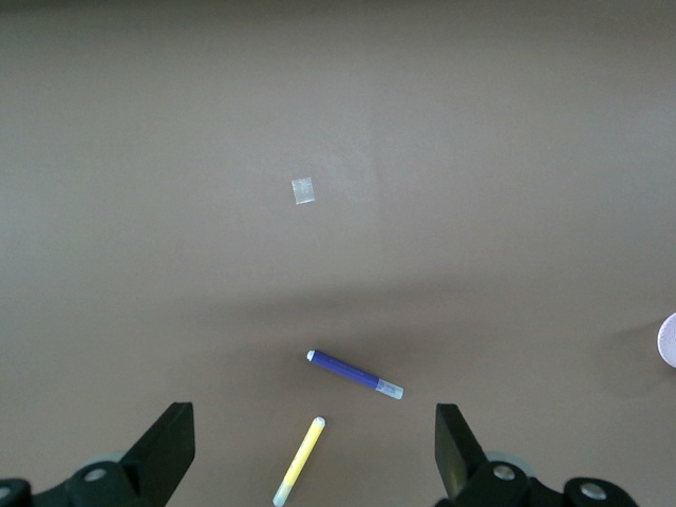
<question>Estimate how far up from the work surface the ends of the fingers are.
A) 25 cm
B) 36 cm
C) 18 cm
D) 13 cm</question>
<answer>B</answer>
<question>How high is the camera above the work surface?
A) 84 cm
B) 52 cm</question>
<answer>B</answer>
